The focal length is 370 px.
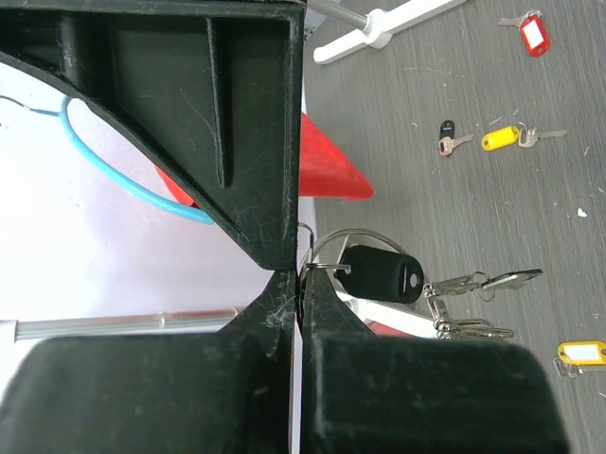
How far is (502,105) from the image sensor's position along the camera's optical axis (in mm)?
458

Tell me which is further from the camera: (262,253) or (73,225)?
(73,225)

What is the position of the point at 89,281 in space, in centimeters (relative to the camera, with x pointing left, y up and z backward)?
(36.0, -8.9, -61.9)

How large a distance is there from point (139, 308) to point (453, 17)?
26.75 inches

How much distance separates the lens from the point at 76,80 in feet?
0.322

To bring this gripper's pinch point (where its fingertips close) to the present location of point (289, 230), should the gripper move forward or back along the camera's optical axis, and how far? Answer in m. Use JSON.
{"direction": "back", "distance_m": 0.028}

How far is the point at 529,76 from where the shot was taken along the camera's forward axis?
0.429 metres

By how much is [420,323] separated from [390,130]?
318 millimetres

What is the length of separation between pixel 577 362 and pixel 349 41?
2.005 ft

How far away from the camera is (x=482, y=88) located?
48.2 centimetres

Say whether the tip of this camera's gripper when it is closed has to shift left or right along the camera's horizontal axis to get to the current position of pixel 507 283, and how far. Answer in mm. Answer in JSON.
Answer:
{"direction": "right", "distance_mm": 246}

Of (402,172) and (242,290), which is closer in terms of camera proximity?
(402,172)

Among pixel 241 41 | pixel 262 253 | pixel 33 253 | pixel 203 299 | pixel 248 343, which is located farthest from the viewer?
pixel 203 299

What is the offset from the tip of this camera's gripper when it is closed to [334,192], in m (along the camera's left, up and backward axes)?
(-0.040, 0.061, -0.303)

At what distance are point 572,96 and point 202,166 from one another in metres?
0.439

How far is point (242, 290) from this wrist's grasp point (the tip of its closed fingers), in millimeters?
623

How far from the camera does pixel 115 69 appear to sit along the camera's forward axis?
10.4 cm

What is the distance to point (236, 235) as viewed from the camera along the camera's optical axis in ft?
0.399

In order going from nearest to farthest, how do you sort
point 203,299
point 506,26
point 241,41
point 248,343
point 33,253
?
point 248,343
point 241,41
point 506,26
point 33,253
point 203,299

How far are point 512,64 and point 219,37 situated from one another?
46.9cm

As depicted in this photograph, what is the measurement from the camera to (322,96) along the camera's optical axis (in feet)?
2.640

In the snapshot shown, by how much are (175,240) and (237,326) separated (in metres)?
0.657

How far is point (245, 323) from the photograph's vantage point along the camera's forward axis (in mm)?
84

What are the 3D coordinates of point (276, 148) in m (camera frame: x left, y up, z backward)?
(0.008, 0.024, -0.113)

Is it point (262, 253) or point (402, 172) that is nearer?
point (262, 253)

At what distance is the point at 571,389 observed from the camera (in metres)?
0.391

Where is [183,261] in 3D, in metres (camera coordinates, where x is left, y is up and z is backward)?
(0.227, -0.063, -0.701)
